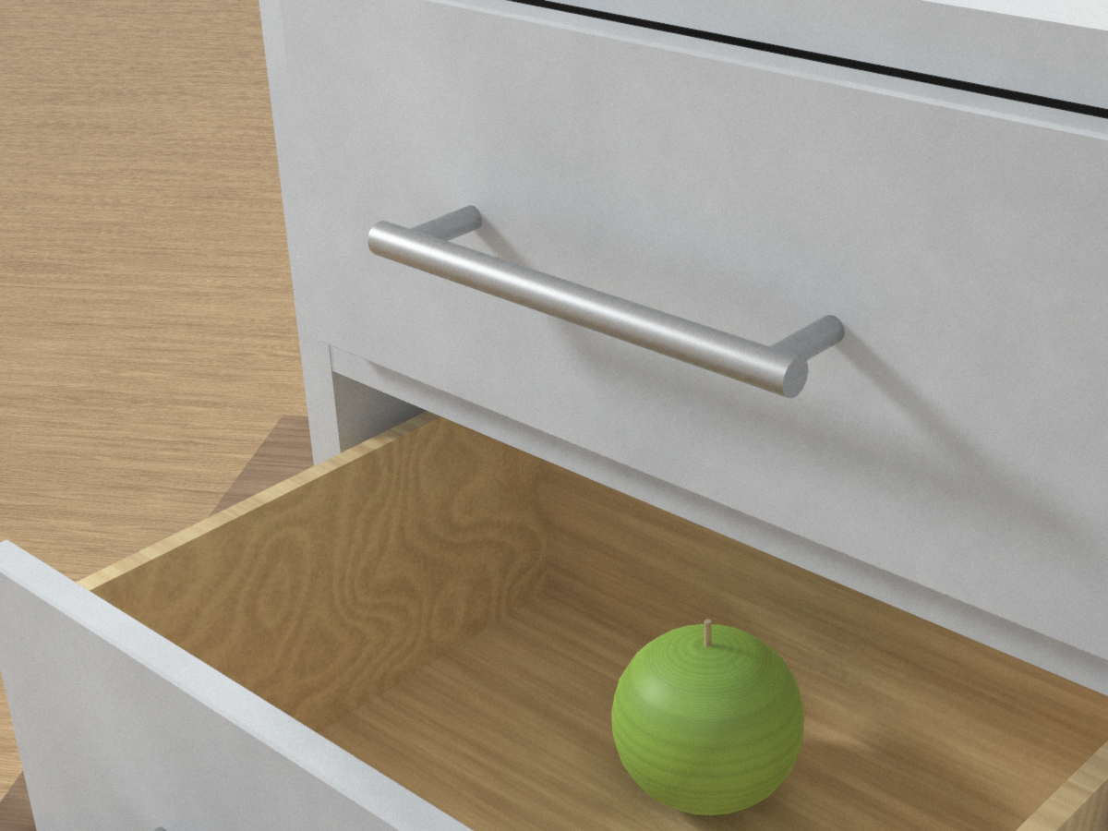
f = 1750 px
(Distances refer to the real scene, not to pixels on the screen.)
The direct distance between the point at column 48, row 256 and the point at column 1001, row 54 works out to 3293 mm.
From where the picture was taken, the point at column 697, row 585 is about 699 mm away.
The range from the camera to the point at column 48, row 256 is 3505 mm.
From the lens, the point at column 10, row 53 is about 4900 mm away.
